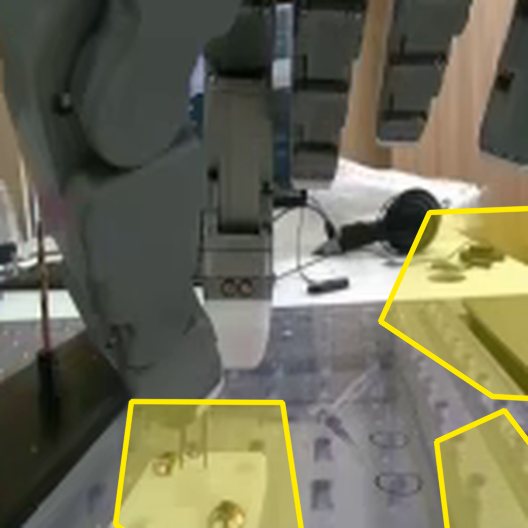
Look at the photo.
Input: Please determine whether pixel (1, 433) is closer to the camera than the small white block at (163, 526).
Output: no
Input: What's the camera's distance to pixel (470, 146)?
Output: ~239.4 cm
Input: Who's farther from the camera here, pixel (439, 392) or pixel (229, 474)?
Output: pixel (439, 392)
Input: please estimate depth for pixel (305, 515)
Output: ~13.8 cm
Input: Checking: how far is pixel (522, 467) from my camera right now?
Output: ~14.6 cm
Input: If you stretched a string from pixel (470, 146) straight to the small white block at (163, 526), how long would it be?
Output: ~257.6 cm
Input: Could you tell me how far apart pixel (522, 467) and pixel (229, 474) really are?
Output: ~9.6 cm
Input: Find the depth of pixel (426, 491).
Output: ~14.1 cm
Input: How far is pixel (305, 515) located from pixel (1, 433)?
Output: ~12.7 cm
